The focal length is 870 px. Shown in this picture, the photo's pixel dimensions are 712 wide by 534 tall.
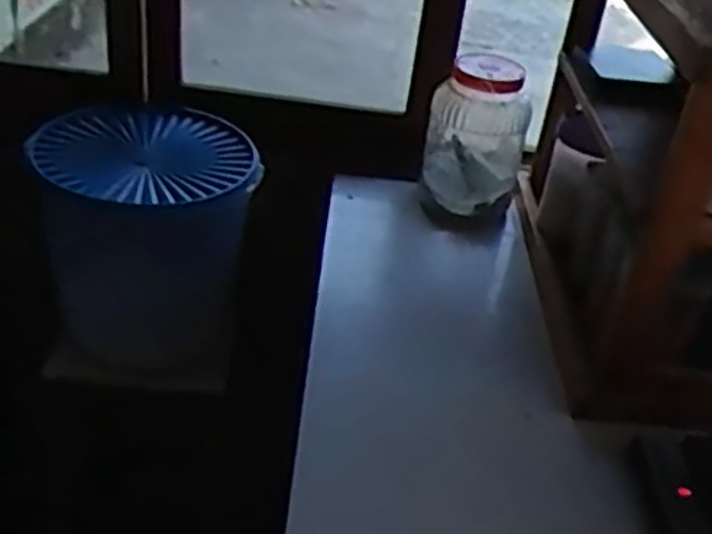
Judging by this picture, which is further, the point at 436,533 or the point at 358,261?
the point at 358,261

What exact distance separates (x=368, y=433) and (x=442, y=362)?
0.481 ft

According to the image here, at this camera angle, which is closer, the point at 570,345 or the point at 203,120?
the point at 570,345

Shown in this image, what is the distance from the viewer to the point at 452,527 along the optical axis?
894mm

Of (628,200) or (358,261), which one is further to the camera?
(358,261)

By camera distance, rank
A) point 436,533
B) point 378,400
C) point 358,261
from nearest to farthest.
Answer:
point 436,533, point 378,400, point 358,261

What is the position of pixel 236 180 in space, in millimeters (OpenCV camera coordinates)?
(-172, -125, 1260)

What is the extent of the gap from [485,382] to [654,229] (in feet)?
0.910

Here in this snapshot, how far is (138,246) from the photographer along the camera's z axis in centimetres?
121.9

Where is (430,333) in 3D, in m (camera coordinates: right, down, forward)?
(0.097, 0.086, 1.125)

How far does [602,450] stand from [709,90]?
41.0 centimetres

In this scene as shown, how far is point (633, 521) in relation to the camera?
0.897 meters

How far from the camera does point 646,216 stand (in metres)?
0.940

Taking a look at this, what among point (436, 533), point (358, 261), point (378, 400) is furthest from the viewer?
point (358, 261)

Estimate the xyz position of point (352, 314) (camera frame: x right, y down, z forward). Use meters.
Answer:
(-0.005, 0.064, 1.160)

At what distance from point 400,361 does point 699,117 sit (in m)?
0.460

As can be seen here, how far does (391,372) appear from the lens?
3.562 ft

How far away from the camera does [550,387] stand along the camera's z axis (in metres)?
1.061

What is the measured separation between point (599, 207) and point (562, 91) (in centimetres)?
27.6

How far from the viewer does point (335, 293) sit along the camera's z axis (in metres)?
1.192

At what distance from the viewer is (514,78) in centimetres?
127.8

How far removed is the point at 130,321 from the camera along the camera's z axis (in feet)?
4.219

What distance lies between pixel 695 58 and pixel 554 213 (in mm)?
498
